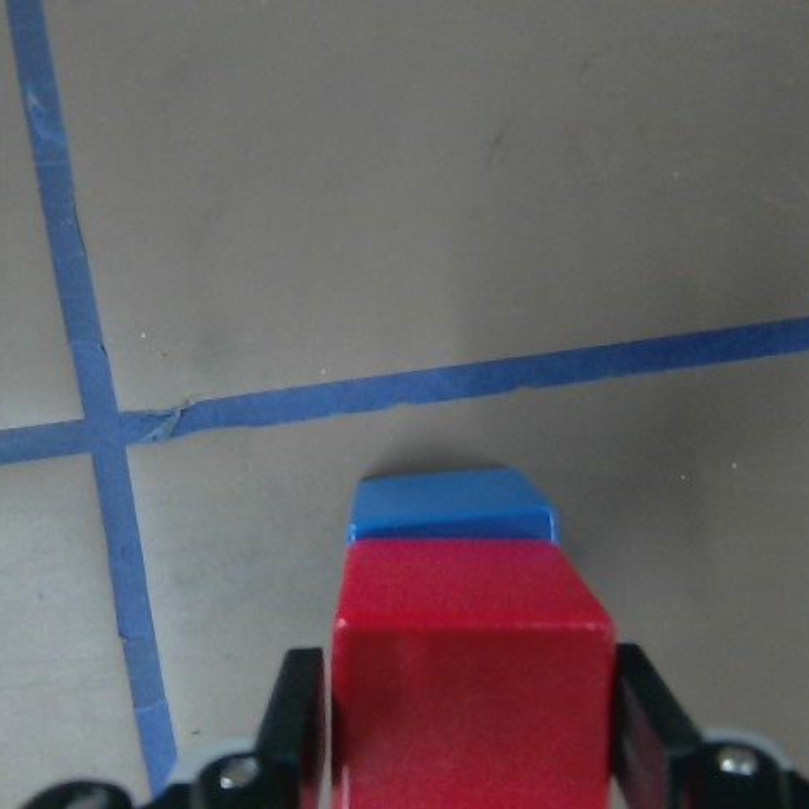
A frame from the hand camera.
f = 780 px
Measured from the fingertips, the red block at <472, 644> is 2 centimetres away.
